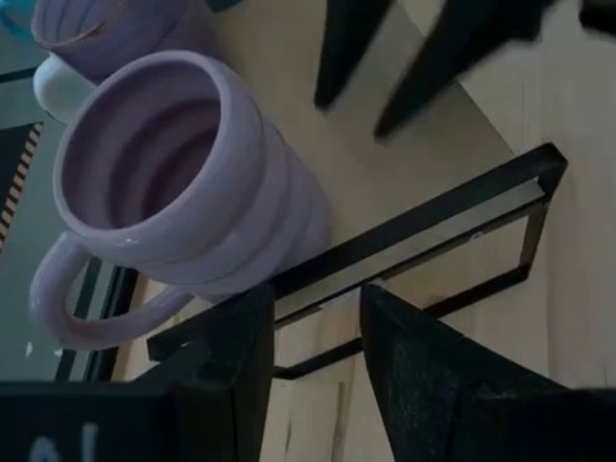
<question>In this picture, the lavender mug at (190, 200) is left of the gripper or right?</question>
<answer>left</answer>
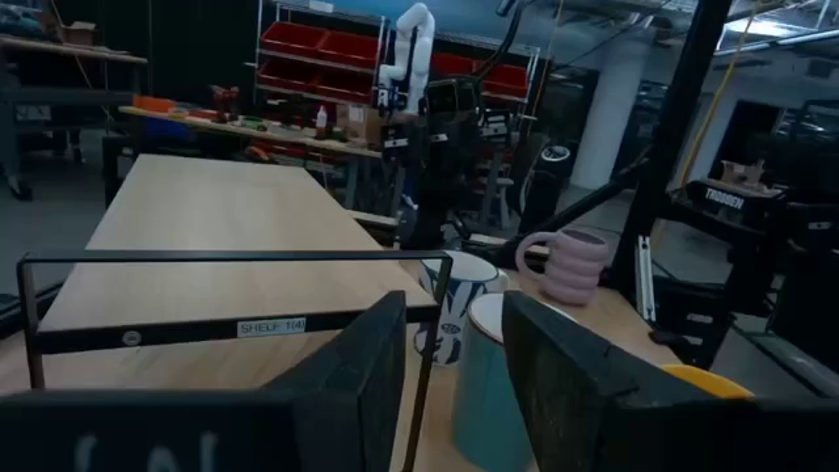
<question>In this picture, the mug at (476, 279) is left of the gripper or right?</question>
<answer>right</answer>
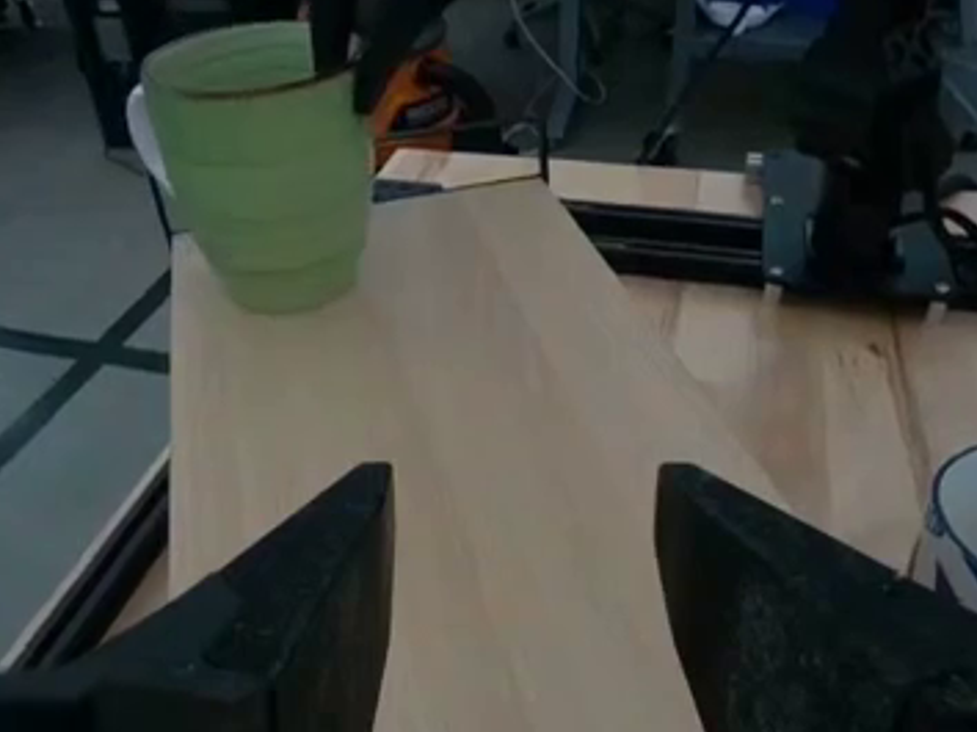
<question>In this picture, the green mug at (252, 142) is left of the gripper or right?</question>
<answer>left</answer>
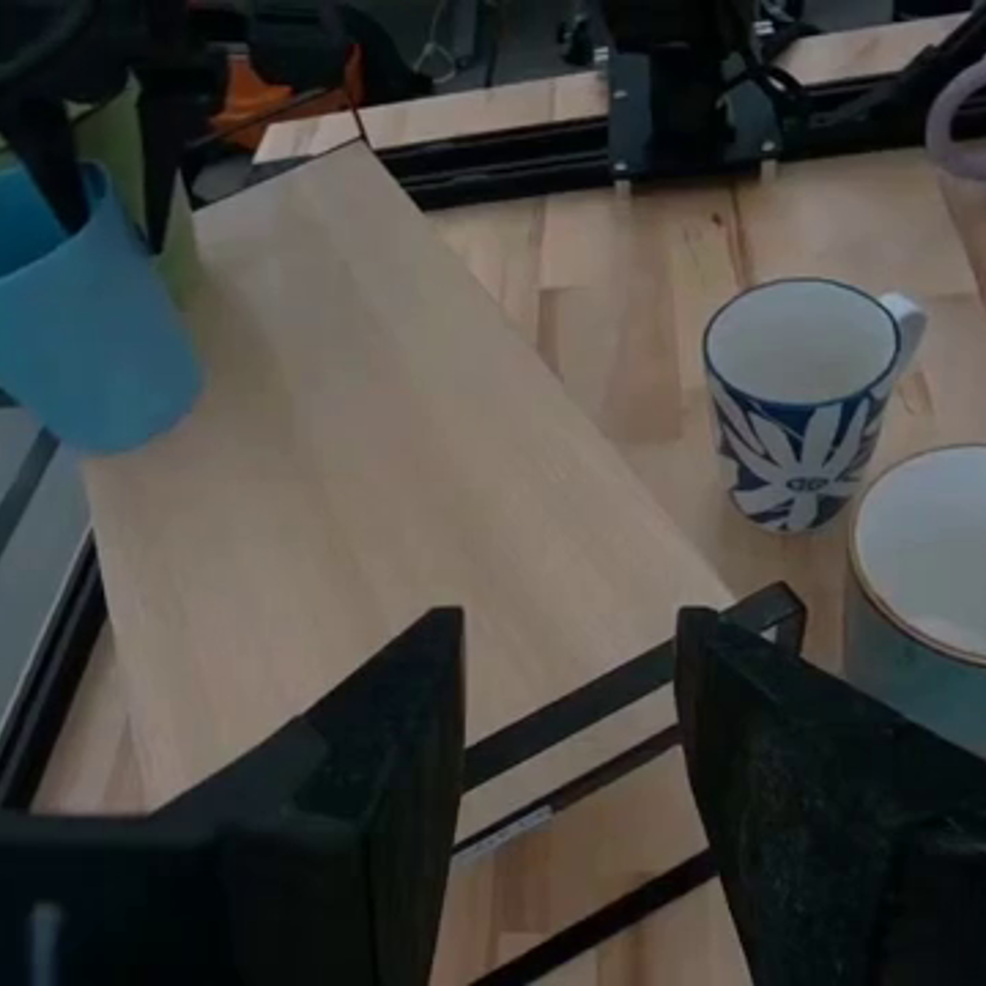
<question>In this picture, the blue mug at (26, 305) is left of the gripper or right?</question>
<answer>left</answer>
